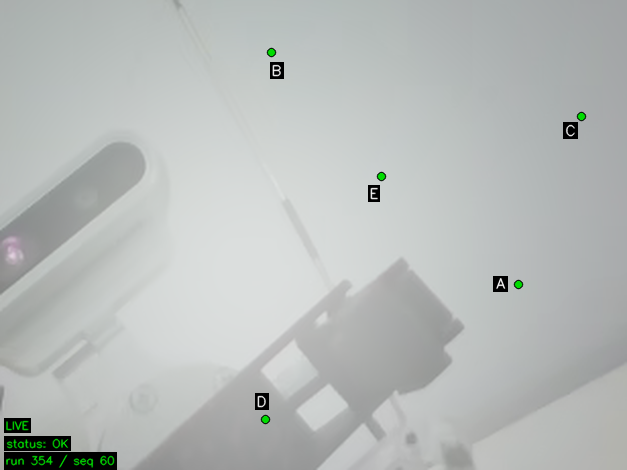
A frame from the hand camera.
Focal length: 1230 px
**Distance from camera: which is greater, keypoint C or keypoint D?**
keypoint C

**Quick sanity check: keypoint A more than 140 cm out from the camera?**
no

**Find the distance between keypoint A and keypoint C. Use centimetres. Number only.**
11.5

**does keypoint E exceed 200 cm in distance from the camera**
no

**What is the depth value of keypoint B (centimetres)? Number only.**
75.8

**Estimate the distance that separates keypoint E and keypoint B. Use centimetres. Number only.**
10.7

